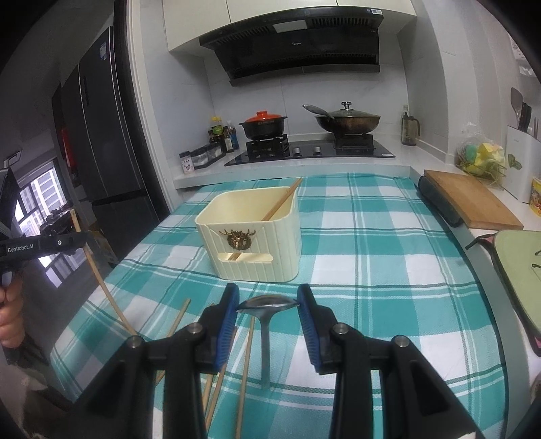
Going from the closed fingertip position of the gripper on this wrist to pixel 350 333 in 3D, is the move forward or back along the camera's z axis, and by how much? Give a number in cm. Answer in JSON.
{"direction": "back", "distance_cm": 6.2}

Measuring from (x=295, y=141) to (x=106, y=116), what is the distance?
1110 mm

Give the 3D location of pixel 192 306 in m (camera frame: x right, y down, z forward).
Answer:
(-0.131, 0.127, 0.334)

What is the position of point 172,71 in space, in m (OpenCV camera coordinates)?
(-0.499, -0.856, 0.762)

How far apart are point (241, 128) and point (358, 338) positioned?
55.04 inches

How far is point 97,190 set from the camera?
107.6 centimetres

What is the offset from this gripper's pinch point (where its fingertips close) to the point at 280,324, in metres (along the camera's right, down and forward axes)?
(0.019, 0.094, 0.152)

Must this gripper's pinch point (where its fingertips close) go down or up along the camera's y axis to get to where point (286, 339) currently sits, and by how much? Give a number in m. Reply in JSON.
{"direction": "down", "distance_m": 0.108}

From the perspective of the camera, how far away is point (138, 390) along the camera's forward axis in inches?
1.63

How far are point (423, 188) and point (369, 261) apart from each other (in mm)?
350

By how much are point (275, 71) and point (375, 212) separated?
38.85 inches

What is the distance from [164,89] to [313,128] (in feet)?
2.889

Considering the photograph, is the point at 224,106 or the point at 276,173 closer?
the point at 276,173

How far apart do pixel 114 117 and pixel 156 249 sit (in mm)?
815

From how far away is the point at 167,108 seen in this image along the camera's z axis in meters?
0.800

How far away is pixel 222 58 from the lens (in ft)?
2.698

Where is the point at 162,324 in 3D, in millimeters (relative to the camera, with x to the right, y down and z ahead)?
(-180, 156, 303)

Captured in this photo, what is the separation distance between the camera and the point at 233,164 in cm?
88.8

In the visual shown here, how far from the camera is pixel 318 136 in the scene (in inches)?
44.57

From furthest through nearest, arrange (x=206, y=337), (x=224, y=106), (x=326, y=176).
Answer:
(x=224, y=106) → (x=326, y=176) → (x=206, y=337)

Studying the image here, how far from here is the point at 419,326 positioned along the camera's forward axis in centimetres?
21.5

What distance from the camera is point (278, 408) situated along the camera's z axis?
17.6 centimetres

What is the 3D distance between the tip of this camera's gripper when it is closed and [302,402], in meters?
0.170

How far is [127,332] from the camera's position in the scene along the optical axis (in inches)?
11.34

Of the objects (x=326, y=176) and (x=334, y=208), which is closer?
(x=334, y=208)

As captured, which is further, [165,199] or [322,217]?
[165,199]

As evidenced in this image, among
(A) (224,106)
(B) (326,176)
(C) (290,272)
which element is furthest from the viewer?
(A) (224,106)
